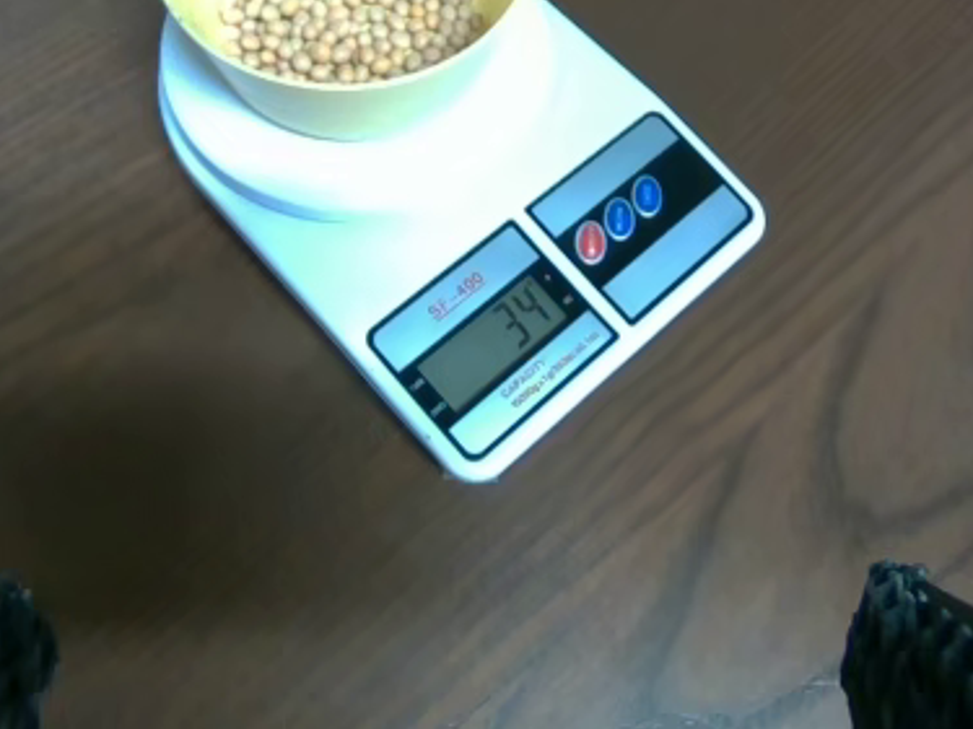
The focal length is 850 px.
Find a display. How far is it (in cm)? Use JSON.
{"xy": [504, 333], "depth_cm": 28.0}
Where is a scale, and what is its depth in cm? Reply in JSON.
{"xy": [491, 242], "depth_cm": 28.9}
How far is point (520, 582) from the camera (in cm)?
26.6
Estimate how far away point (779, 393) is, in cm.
29.5
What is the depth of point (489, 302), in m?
0.282
